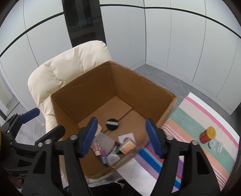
Input: Estimate the camera's range to the point at (x=136, y=97). [centimeters]
Output: 35.7
Input: Estimate the camera's range to the round black compact seen at (x=112, y=124). [centimeters]
Output: 37.5
Input: Estimate the camera's range to the cream armchair seen at (x=63, y=70). [centimeters]
Output: 41.0
Input: Estimate the camera's range to the open cardboard box seen at (x=84, y=90). [centimeters]
Output: 35.7
Input: Estimate the camera's range to the orange-topped block seen at (x=128, y=145). [centimeters]
Output: 27.6
